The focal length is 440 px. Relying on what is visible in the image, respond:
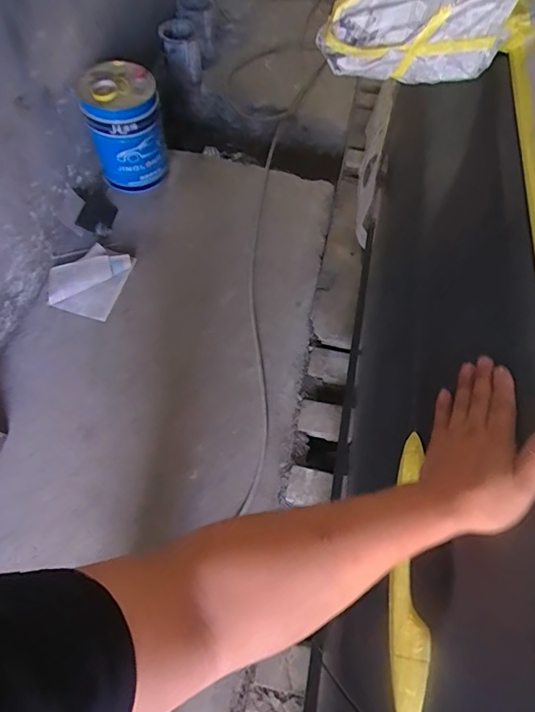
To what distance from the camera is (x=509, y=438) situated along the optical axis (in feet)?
1.224

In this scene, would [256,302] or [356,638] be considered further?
[256,302]

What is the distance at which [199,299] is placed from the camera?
1.615m

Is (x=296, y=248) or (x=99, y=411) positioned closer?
(x=99, y=411)

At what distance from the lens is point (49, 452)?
51.25 inches

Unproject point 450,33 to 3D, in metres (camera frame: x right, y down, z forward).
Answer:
(0.231, -0.409, 0.552)

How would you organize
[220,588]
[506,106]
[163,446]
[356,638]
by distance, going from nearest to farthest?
1. [220,588]
2. [356,638]
3. [506,106]
4. [163,446]

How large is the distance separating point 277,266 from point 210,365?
0.466 metres

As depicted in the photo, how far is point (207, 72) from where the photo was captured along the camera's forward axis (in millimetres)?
2281

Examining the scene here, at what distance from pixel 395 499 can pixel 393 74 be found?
1.823 feet

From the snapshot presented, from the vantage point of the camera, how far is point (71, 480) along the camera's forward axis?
129.1cm

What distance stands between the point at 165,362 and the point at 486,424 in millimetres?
1221

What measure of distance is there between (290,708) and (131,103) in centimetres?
187.0

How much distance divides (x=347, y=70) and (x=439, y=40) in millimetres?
120

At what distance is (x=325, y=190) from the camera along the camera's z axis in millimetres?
1931

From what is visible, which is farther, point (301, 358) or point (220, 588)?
point (301, 358)

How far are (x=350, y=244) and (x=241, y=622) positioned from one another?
1.628 metres

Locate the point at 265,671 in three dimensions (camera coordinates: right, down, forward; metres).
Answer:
(-0.005, 0.786, 1.085)

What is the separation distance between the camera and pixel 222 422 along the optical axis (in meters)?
1.364

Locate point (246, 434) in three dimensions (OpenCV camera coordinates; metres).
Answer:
(-0.064, 0.243, 1.348)

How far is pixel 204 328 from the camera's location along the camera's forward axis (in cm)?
156.6

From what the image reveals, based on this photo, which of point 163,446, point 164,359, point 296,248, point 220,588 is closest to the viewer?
point 220,588

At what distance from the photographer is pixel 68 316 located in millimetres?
1517
